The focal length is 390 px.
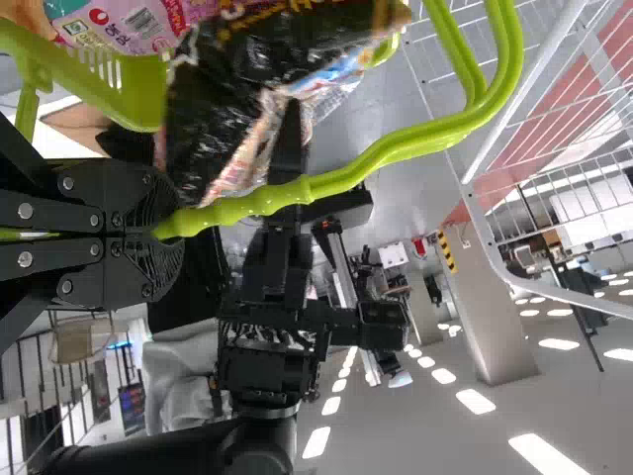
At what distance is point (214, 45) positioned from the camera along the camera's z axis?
0.610 ft

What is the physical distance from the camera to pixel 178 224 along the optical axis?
0.178 m

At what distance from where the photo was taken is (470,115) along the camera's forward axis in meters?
0.173

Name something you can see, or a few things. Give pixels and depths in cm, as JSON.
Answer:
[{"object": "dark snack bag", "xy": [212, 125], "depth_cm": 19.7}]

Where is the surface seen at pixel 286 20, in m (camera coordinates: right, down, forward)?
(-0.013, -0.097, 0.175)

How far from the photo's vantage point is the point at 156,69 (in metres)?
0.359

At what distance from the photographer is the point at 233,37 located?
0.182 m

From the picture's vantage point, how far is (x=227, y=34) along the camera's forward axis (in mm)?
183

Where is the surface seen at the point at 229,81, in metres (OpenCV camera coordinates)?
(-0.042, -0.075, 0.190)

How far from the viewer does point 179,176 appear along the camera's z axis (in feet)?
0.677

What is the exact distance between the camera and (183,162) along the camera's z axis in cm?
20.4
